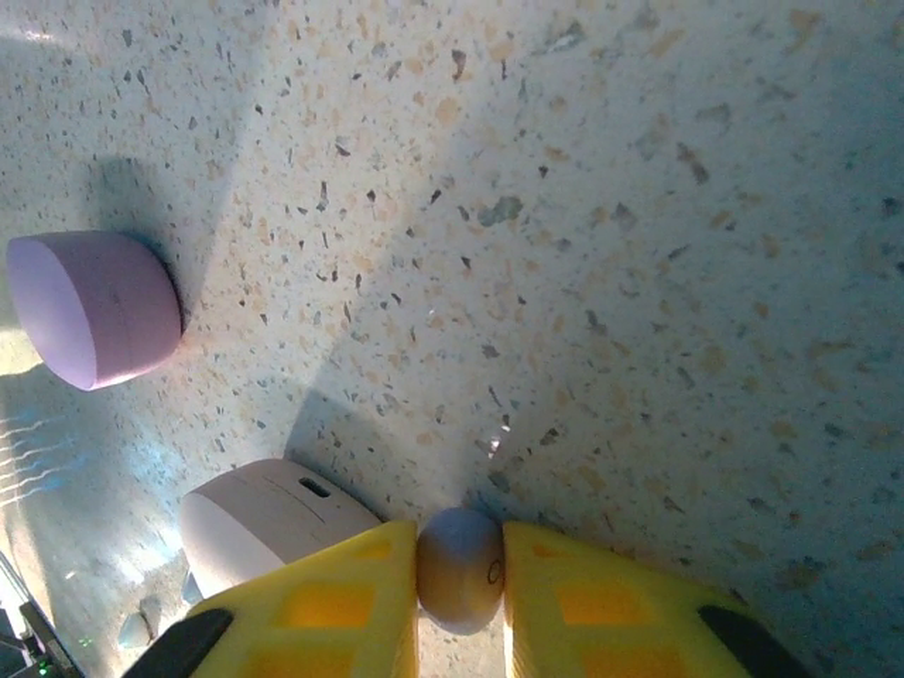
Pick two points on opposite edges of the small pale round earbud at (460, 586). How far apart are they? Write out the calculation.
Physical span: about 2.0 cm
Opposite edges: (460, 507), (460, 633)
Span in the image = 633 - 507 = 126 px
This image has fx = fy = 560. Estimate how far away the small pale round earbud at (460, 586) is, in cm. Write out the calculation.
Depth = focal length * physical span / span in the image = 560 * 2.0 / 126 = 8.9 cm
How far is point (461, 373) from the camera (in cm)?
9.1
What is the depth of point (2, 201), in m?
0.225
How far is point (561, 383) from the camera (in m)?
0.079
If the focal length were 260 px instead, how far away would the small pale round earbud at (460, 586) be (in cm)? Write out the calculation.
Depth = focal length * physical span / span in the image = 260 * 2.0 / 126 = 4.1 cm
